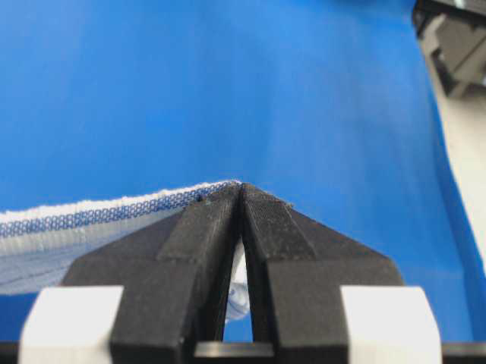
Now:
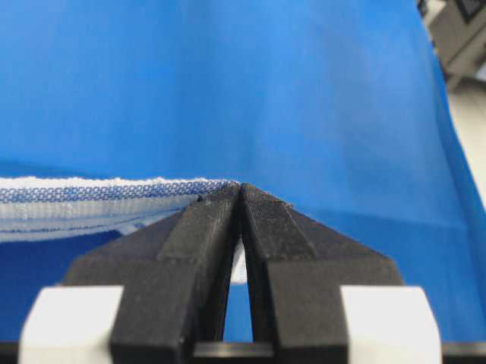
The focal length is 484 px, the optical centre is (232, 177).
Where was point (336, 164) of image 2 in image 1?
[336, 204]
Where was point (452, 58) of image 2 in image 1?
[458, 65]
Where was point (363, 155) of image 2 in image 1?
[362, 194]
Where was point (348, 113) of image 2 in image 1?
[347, 152]
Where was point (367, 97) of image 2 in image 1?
[367, 135]
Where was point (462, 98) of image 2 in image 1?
[468, 104]
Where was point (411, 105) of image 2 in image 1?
[410, 141]
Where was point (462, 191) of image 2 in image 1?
[457, 228]
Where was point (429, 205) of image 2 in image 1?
[425, 242]
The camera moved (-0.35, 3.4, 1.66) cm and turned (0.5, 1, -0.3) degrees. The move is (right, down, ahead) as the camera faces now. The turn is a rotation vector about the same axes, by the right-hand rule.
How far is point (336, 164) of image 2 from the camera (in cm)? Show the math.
Same point in image 1: (336, 204)
Lens distortion: small
Corrected for the turn = (336, 204) rotated by (-0.5, -1, 0.3) degrees = (327, 209)
Disparity in y = 209 - 164 = 45 px
Pixels from centre = 209 - 177 = 32 px
Depth = (focal length * move down - pixels from centre * move ahead) / disparity = (484 * 3.4 - 32 * 1.66) / 45 = (1645.6 - 53.12) / 45 = 1592.48 / 45 = 35.4 cm
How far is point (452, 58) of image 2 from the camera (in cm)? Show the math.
Same point in image 1: (458, 65)
Lens distortion: small
Corrected for the turn = (458, 65) rotated by (-0.5, -1, 0.3) degrees = (448, 71)
Disparity in y = 71 - 58 = 13 px
Pixels from centre = 71 - 177 = -106 px
Depth = (focal length * move down - pixels from centre * move ahead) / disparity = (484 * 3.4 - (-106) * 1.66) / 13 = (1645.6 - (-175.96)) / 13 = 1821.56 / 13 = 140.1 cm
